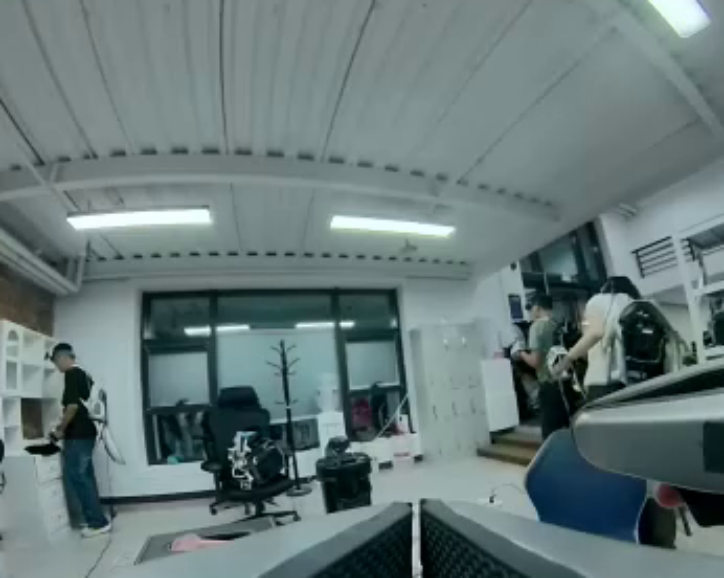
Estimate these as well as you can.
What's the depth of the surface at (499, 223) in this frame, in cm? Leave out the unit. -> 354.2
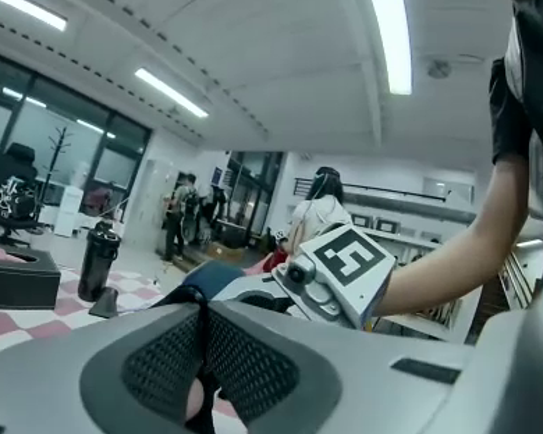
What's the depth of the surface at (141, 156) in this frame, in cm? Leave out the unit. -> 359.6
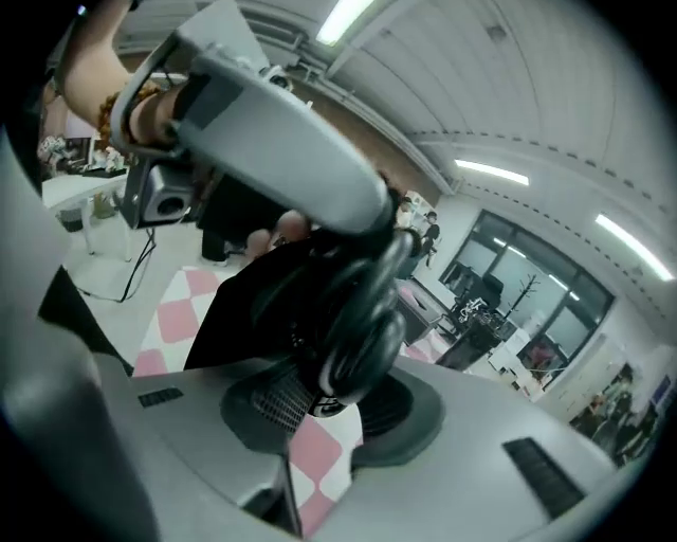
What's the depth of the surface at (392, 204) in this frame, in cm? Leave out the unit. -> 6.3
